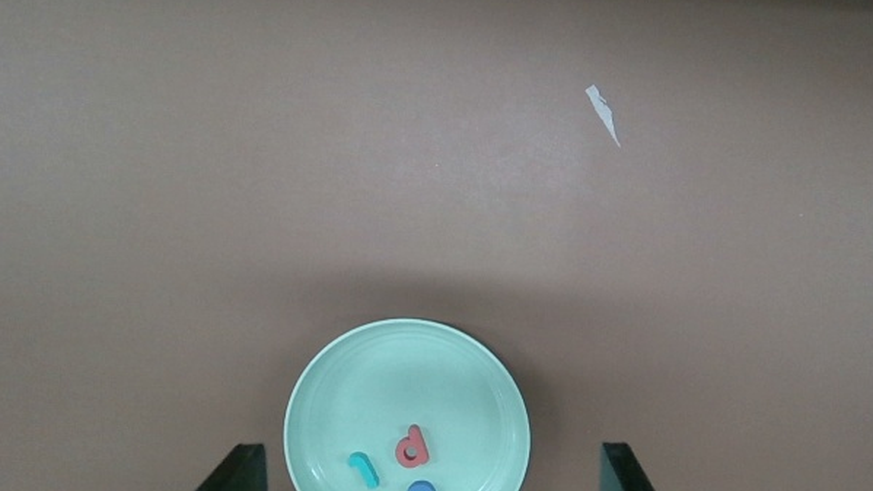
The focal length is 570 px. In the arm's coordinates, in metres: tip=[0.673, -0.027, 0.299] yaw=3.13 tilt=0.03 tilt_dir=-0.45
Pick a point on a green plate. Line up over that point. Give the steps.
Green plate: at (394, 367)
Spot straight below the gripper: (468, 288)
Gap right in the picture: about -0.063 m
Gap up in the picture: about -0.064 m
Picture right, in the arm's axes = (cos(yaw), sin(yaw)) = (cos(3.13), sin(3.13)) = (-1.000, 0.012)
Picture up, in the arm's axes = (-sin(yaw), cos(yaw)) = (-0.012, -1.000)
Move = gap right * picture right + gap up * picture up = -0.063 * (-1.000, 0.012) + (-0.064) * (-0.012, -1.000) = (0.064, 0.063) m
Goal = tip + move = (0.673, -0.027) + (0.064, 0.063) = (0.737, 0.036) m
Distance to move = sqrt(0.064^2 + 0.063^2) = 0.090 m
Lined up before moving (within 0.02 m)? 0.090 >= 0.02, so no
